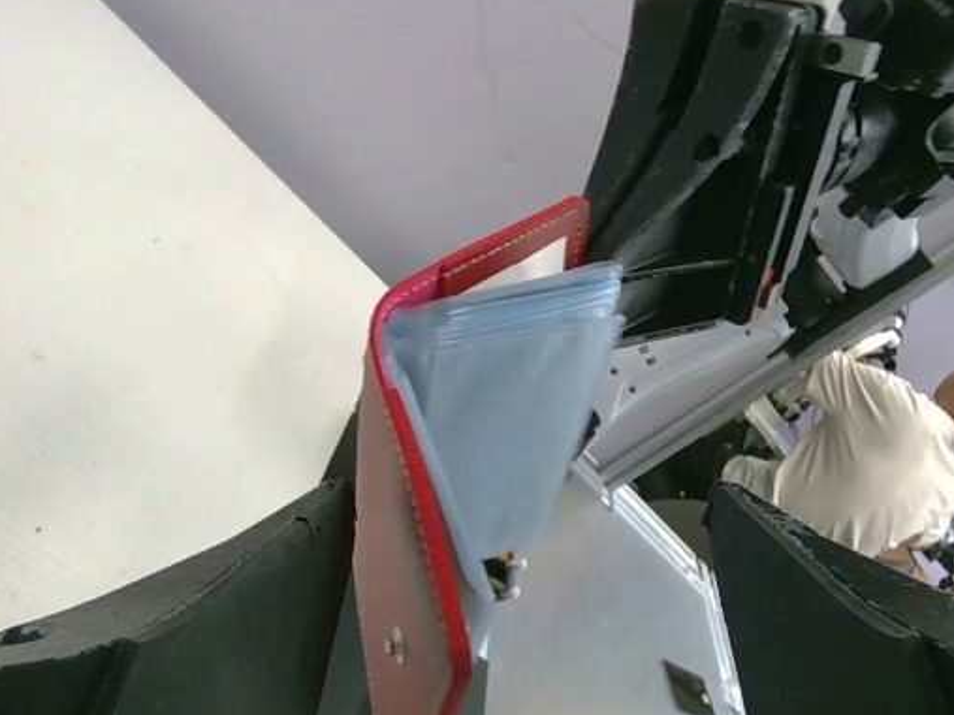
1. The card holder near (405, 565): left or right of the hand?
Left, no doubt.
